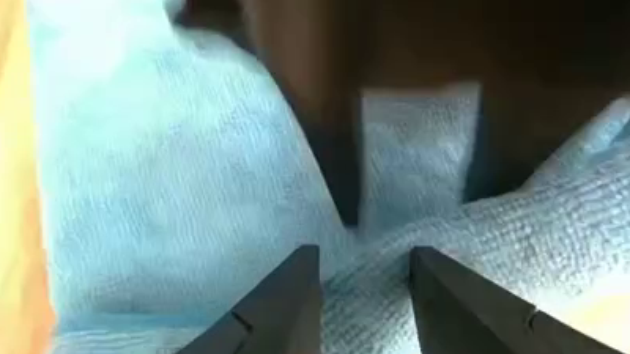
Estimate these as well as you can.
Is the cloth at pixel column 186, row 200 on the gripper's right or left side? left
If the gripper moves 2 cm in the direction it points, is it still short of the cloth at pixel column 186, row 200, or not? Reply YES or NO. YES
